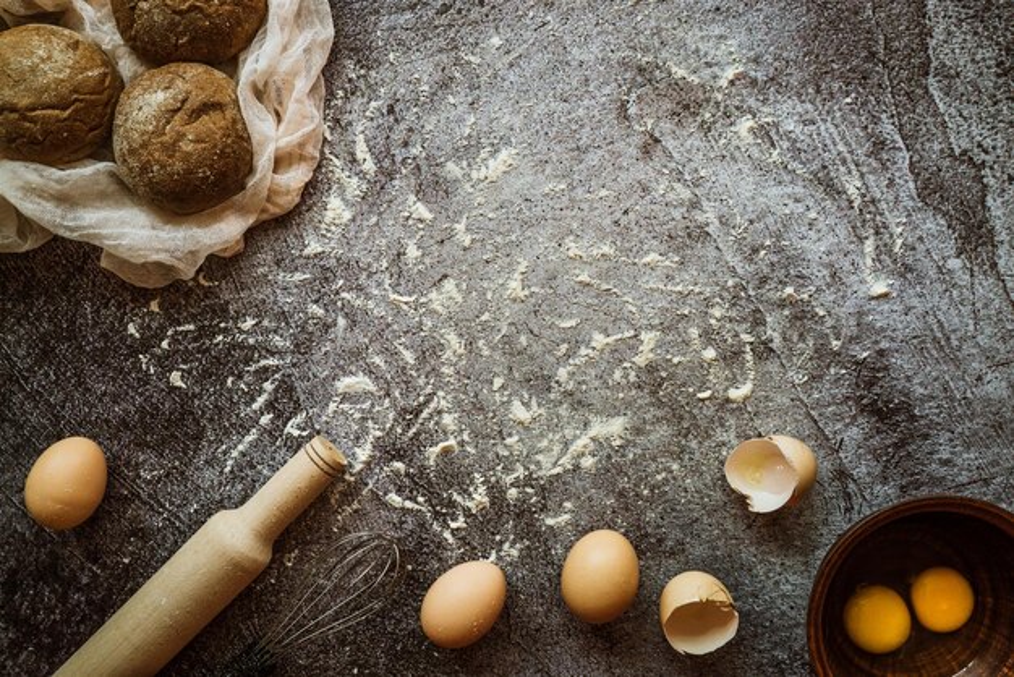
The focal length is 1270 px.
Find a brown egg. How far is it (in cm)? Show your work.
Location: (600, 577)
Edge pixels: (588, 622), (609, 530)
Apparent size = √((609 - 588)² + (622 - 530)²) = 94 px
Real size ≈ 5.6 cm
Distance = focal length · real size / apparent size = 1270 · 5.6 / 94 = 75.7 cm
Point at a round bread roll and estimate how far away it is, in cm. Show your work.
Location: (182, 138)
Edge pixels: (162, 67), (203, 209)
Apparent size = √((203 - 162)² + (209 - 67)²) = 148 px
Real size ≈ 8.9 cm
Distance = focal length · real size / apparent size = 1270 · 8.9 / 148 = 76.4 cm
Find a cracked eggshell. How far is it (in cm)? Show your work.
Location: (771, 472)
Edge pixels: (726, 475), (815, 467)
Apparent size = √((815 - 726)² + (475 - 467)²) = 89 px
Real size ≈ 5.4 cm
Distance = focal length · real size / apparent size = 1270 · 5.4 / 89 = 77.1 cm
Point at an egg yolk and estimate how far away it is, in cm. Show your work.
Location: (877, 619)
Edge pixels: (857, 590), (894, 648)
Apparent size = √((894 - 857)² + (648 - 590)²) = 69 px
Real size ≈ 4.1 cm
Distance = focal length · real size / apparent size = 1270 · 4.1 / 69 = 75.5 cm
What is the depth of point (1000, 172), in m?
0.769
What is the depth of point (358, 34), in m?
0.814
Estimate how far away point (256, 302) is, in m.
0.812
